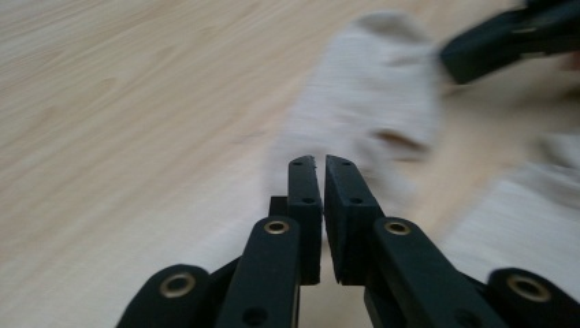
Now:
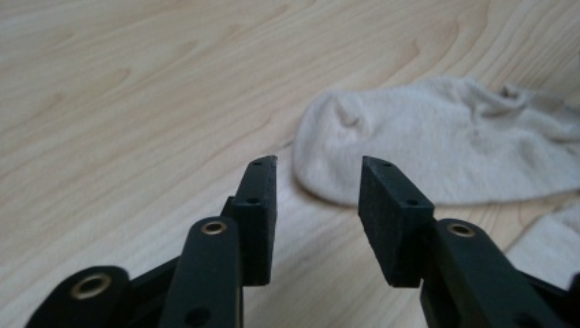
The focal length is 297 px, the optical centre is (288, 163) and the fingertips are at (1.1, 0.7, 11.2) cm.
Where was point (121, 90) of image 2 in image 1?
[106, 99]
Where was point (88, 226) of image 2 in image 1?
[81, 222]
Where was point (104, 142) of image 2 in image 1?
[93, 147]
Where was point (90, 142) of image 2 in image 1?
[81, 148]
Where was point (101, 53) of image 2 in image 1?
[87, 67]
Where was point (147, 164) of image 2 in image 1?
[131, 163]
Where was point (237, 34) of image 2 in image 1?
[210, 36]
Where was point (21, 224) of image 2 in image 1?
[27, 225]
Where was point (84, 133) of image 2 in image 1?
[75, 140]
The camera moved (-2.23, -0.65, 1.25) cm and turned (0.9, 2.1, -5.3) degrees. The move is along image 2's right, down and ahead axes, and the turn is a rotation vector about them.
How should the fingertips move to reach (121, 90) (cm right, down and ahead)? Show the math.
Same point in image 1: (106, 99)
Lens distortion: small
With the camera's turn undone = (106, 99) rotated by (-0.9, -2.1, 5.3) degrees = (98, 85)
Disparity in x = 98 - 121 = -23 px
Pixels from centre = 98 - 288 = -190 px
Depth = (focal length * move right - pixels from centre * move ahead) / disparity = (297 * (-2.23) - (-190) * 1.25) / (-23) = (-662.31 - (-237.5)) / (-23) = -424.81 / (-23) = 18.5 cm
Right of the camera ~ -10.6 cm
Down from the camera ~ -4.5 cm
From the fingertips = (right, down, depth) - fingertips = (-10.6, -4.5, 18.5) - (1.1, 0.7, 11.2) = (-11.7, -5.2, 7.3) cm
Is that point where the fingertips would close? no
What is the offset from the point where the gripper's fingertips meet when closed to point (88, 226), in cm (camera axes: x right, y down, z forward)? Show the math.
Same point in image 1: (81, 222)
Lens distortion: small
With the camera's turn undone = (81, 222) rotated by (-0.9, -2.1, 5.3) degrees = (59, 208)
Disparity in x = 59 - 88 = -29 px
Pixels from centre = 59 - 288 = -229 px
Depth = (focal length * move right - pixels from centre * move ahead) / disparity = (297 * (-2.23) - (-229) * 1.25) / (-29) = (-662.31 - (-286.25)) / (-29) = -376.06 / (-29) = 13.0 cm
Right of the camera ~ -8.9 cm
Down from the camera ~ 2.8 cm
From the fingertips = (right, down, depth) - fingertips = (-8.9, 2.8, 13.0) - (1.1, 0.7, 11.2) = (-10.0, 2.1, 1.8) cm
Is that point where the fingertips would close? no
